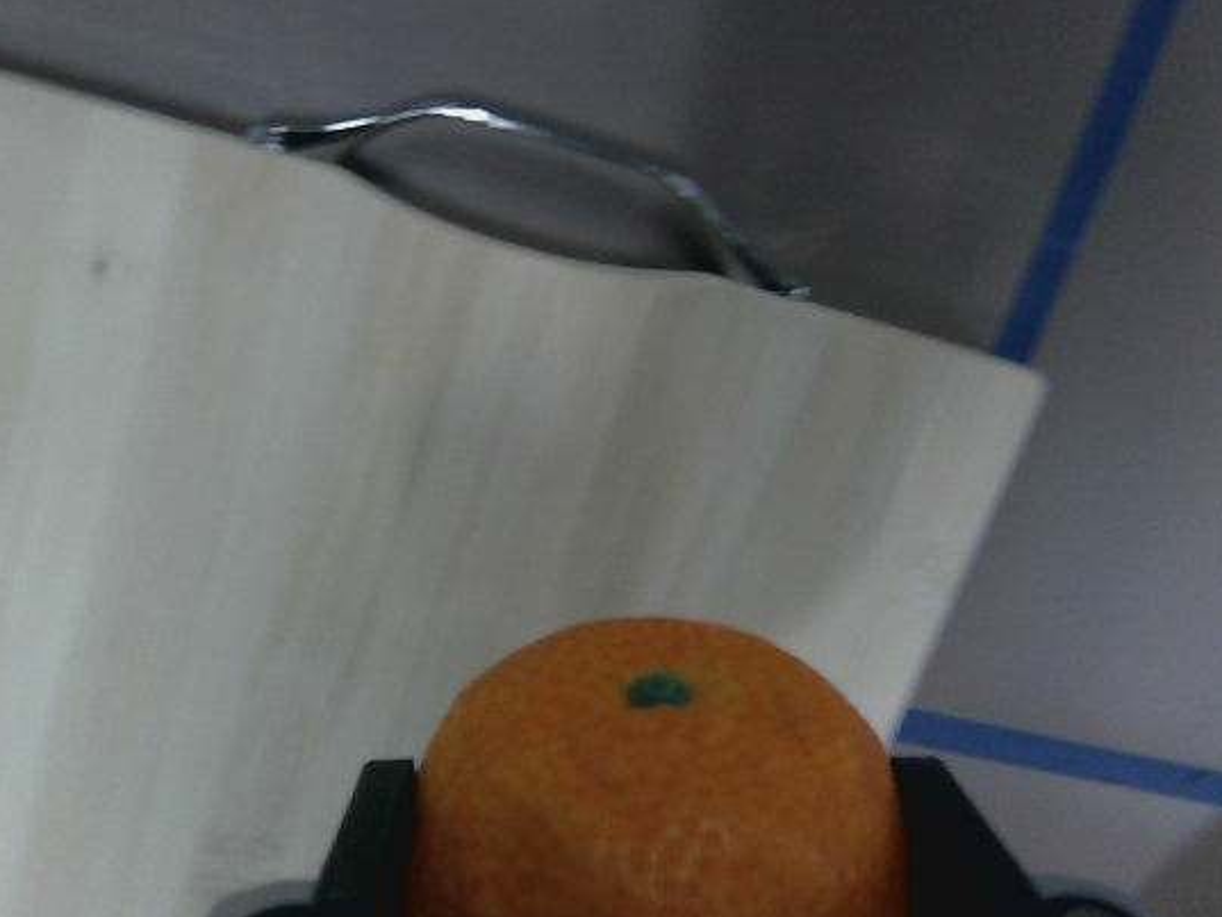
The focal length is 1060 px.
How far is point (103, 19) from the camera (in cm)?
20.5
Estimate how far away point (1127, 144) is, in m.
0.231
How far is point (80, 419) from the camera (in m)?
0.216
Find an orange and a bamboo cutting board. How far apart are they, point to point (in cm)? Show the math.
Orange: pixel (651, 792), depth ~ 13.0 cm
Bamboo cutting board: pixel (226, 449), depth ~ 22.0 cm
Offset in the image plane ~ 9.1 cm
Depth offset = 22.0 - 13.0 = 9.0 cm
Distance = sqrt(offset in the image plane**2 + depth offset**2) = sqrt(9.1**2 + 9.0**2) = 12.8 cm
